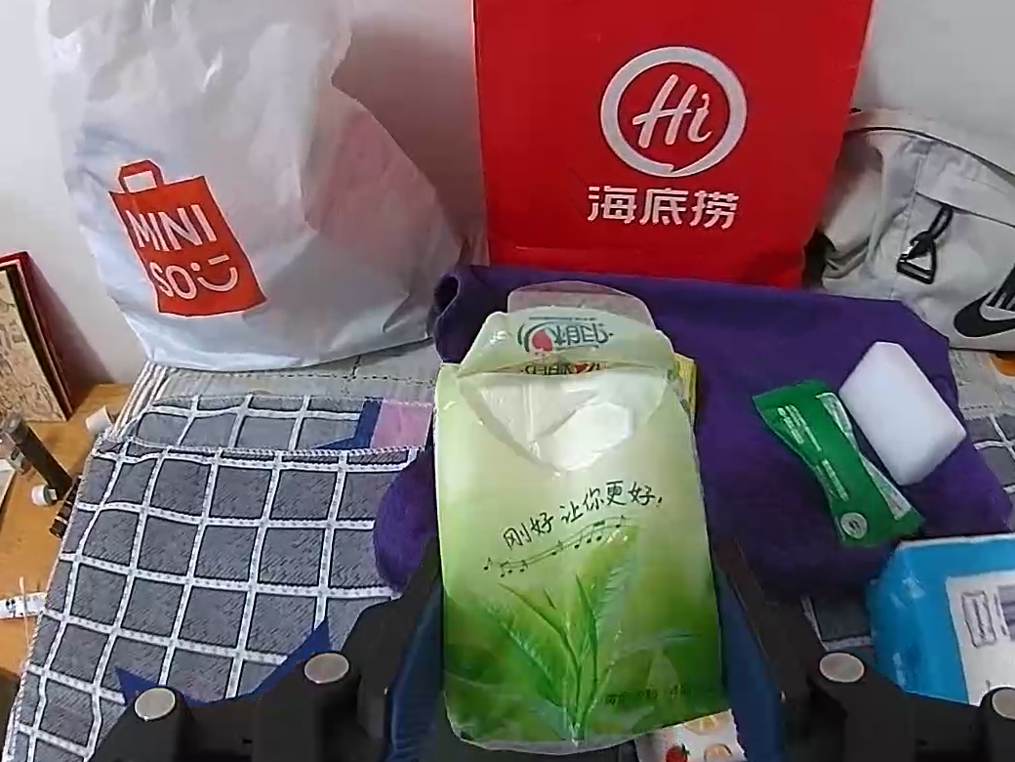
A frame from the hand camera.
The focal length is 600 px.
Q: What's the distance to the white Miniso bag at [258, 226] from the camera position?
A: Its depth is about 26.2 centimeters.
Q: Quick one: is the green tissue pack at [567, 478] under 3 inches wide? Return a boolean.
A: True
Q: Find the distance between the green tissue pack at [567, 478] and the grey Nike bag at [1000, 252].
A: Around 43.5 centimeters, point to point.
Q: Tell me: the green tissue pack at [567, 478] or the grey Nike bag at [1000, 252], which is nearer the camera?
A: Going with the green tissue pack.
